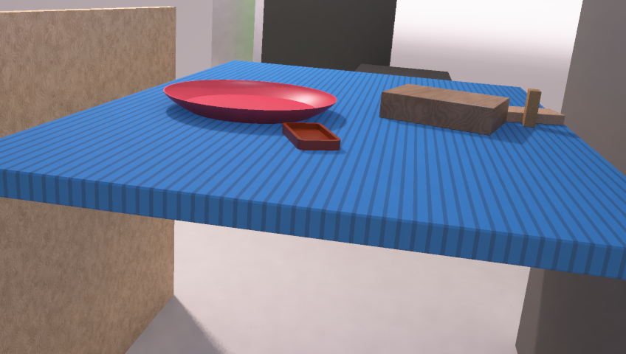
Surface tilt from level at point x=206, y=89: 35°
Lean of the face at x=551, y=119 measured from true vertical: 1°
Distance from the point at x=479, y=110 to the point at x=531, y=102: 13.6 centimetres
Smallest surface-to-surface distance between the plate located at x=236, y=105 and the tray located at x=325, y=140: 1.7 centimetres
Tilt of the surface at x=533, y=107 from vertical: 0°
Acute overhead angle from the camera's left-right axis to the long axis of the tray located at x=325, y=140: 75°
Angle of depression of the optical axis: 17°
